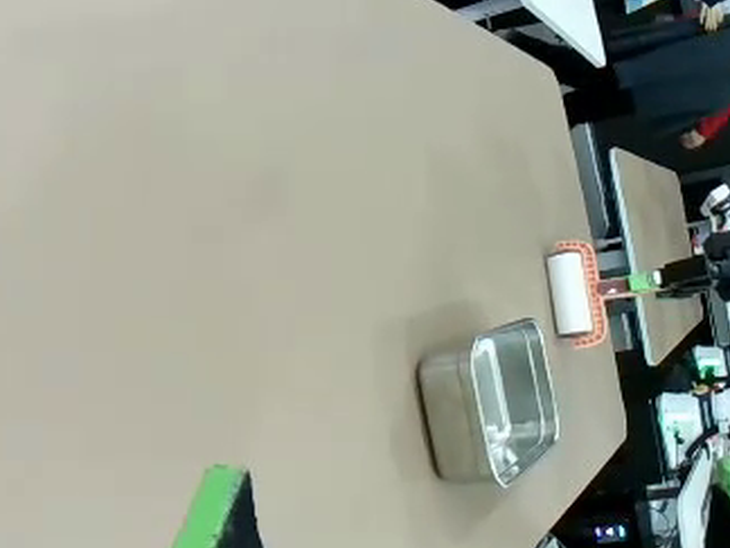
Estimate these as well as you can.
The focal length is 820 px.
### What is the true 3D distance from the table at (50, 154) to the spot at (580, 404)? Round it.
81 cm

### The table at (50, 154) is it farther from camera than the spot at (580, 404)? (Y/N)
N

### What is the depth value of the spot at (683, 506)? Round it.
210 cm

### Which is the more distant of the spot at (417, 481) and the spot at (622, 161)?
the spot at (622, 161)

